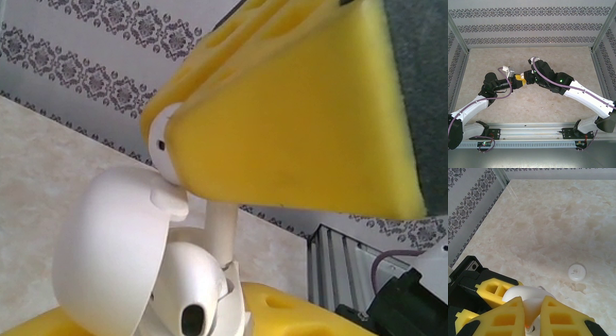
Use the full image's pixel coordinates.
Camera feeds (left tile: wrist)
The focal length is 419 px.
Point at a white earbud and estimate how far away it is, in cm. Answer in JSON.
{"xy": [161, 135], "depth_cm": 7.8}
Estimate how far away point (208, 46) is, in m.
0.096
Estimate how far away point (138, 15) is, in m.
0.724
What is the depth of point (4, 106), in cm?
73.3
